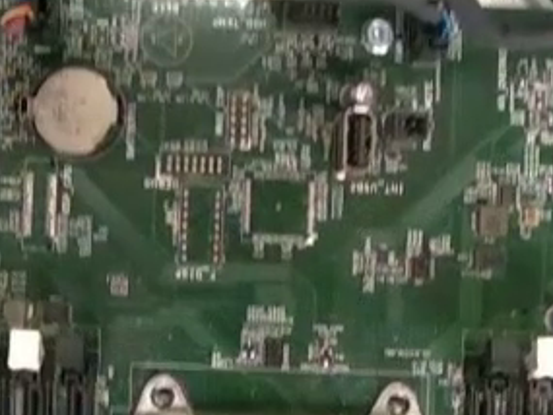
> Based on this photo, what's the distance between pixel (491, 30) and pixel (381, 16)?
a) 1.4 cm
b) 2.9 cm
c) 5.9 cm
b)
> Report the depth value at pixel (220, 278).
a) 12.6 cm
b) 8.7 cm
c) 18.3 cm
c)
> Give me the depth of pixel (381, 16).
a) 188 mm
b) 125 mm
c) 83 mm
a)
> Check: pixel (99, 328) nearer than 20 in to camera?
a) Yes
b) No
a)
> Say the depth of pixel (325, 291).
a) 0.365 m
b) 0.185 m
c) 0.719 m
b)
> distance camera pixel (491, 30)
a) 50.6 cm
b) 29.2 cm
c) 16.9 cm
c)
